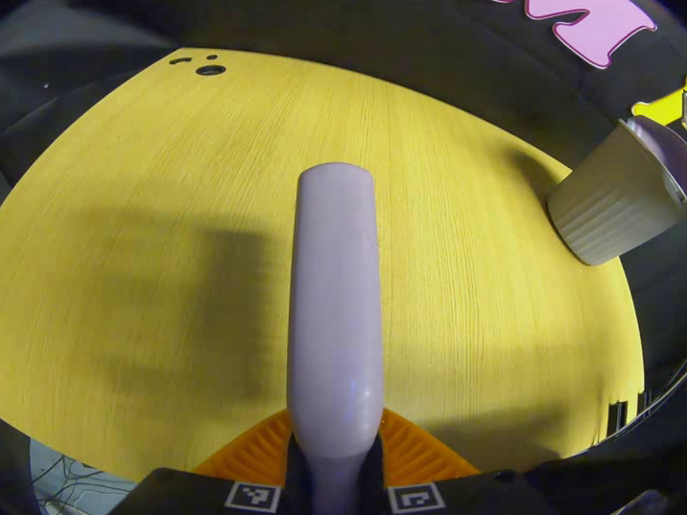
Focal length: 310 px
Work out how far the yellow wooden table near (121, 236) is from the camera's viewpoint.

That's 22.9 centimetres.

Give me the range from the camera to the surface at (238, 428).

That's 18.4 centimetres.

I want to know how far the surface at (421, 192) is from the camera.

Its depth is about 36.2 centimetres.

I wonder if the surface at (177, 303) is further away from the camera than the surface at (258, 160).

No

